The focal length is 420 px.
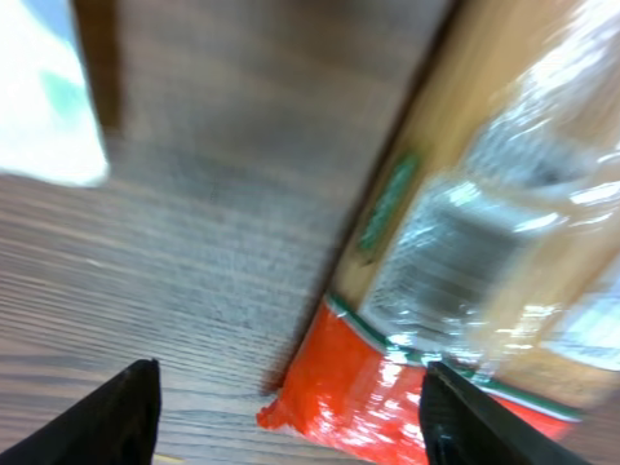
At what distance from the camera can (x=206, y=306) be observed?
0.142 m

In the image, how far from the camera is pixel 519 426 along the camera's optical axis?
65mm

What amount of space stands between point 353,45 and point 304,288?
7.5 centimetres

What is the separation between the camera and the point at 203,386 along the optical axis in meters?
0.162

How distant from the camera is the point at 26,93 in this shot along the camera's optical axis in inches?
3.39

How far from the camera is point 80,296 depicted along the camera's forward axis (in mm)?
139

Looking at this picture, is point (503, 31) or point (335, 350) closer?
point (503, 31)

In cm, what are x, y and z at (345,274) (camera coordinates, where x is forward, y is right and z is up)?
(13.2, 1.1, -1.3)

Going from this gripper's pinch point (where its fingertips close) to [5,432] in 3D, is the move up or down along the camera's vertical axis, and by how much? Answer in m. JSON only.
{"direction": "down", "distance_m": 0.054}

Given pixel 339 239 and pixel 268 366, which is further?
pixel 268 366

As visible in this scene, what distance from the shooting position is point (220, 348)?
0.152 metres

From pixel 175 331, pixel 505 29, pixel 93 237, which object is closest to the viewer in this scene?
pixel 505 29

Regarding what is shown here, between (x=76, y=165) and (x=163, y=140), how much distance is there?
23 millimetres

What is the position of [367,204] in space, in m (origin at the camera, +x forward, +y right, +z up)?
(0.123, 0.017, 0.008)

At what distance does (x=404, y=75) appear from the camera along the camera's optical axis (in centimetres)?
10.5

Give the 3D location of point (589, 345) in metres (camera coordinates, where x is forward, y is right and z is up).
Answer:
(0.152, 0.099, -0.040)

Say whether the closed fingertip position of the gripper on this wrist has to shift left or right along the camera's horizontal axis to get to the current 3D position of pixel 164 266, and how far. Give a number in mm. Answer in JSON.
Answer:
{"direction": "left", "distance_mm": 42}

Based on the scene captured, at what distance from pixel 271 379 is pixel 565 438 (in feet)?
0.420

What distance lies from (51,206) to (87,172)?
2.6 centimetres

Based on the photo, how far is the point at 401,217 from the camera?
4.65 inches

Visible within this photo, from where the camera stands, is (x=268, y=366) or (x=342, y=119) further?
(x=268, y=366)

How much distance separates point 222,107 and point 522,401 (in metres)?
0.153

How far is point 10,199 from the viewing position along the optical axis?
0.121m

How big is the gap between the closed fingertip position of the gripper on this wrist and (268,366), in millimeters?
65

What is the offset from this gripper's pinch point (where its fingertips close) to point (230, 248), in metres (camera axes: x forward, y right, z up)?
(0.036, -0.020, 0.029)

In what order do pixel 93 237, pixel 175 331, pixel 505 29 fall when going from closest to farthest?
pixel 505 29, pixel 93 237, pixel 175 331

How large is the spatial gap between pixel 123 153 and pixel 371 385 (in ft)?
0.338
